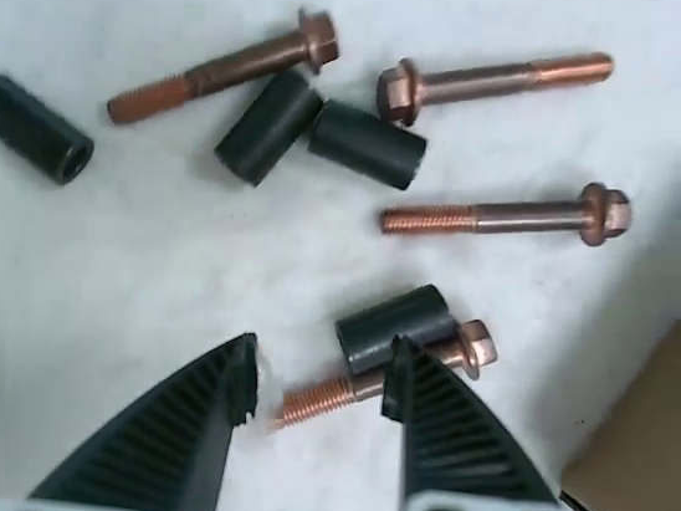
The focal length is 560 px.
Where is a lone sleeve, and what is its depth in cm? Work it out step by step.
Pixel: (30, 129)
Edges: (14, 149), (46, 107)
Apparent span = √((46 − 14)² + (149 − 107)²) = 53 px
True span ≈ 1.6 cm
Depth = focal length × true span ÷ apparent span = 560 × 1.6 ÷ 53 = 16.9 cm
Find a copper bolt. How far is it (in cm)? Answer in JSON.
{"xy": [315, 399], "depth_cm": 17.8}
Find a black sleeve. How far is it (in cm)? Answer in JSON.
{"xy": [402, 322], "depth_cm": 16.8}
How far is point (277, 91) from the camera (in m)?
0.162
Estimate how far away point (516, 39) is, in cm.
17.5
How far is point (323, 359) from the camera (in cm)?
18.1
